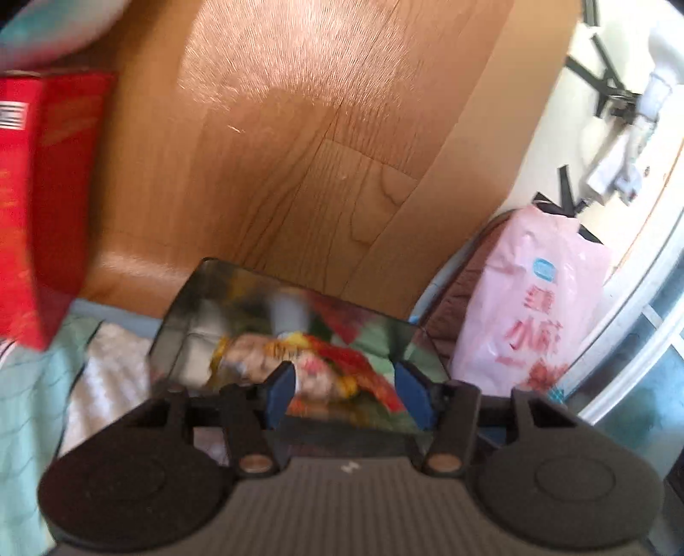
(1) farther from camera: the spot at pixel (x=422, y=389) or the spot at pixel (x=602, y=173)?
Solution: The spot at pixel (x=602, y=173).
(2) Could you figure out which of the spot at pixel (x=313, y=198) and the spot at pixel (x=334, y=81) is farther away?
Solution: The spot at pixel (x=313, y=198).
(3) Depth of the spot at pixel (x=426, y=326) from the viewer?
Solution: 0.370 m.
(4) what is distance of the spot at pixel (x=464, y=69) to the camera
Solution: 0.198 m.
